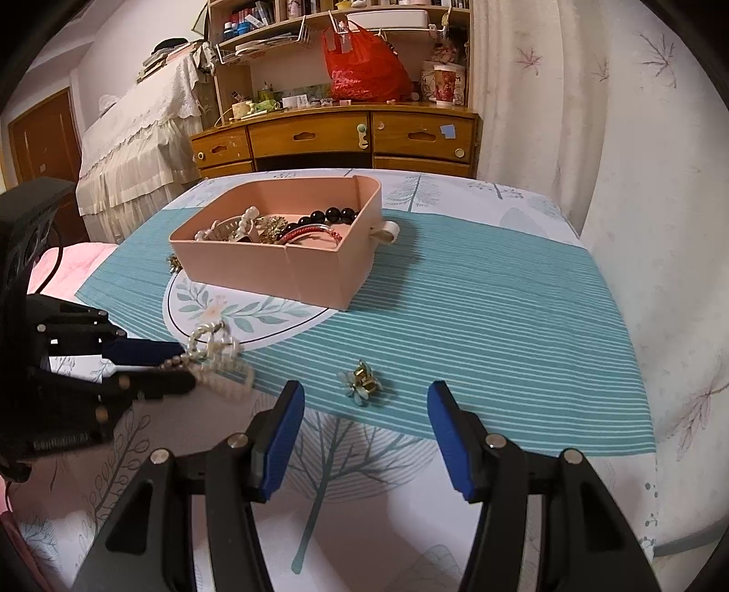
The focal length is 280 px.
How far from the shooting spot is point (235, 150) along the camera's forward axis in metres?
0.911

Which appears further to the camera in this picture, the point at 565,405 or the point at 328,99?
the point at 328,99

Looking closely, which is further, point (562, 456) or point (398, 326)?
point (398, 326)

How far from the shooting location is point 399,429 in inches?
5.17

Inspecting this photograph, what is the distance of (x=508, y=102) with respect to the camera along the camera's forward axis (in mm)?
383

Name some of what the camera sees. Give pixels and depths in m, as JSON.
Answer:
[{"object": "brooch", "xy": [360, 380], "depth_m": 0.137}]

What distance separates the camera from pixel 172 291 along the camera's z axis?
21.9 centimetres

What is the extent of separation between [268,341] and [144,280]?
20.2cm

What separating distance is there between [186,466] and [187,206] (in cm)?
45.8

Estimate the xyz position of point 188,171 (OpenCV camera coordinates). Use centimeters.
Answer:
(-85.8, -69.4, 103.3)

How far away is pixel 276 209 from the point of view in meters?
0.294

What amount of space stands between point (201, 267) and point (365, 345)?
0.508 feet

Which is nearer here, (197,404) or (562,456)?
(562,456)

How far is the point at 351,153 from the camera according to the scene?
85.9 cm

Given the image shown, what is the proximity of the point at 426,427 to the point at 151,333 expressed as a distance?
220 millimetres

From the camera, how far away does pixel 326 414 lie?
0.457ft

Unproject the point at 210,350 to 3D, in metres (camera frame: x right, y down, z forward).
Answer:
(-0.106, 0.025, 0.170)

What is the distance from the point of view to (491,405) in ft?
0.444
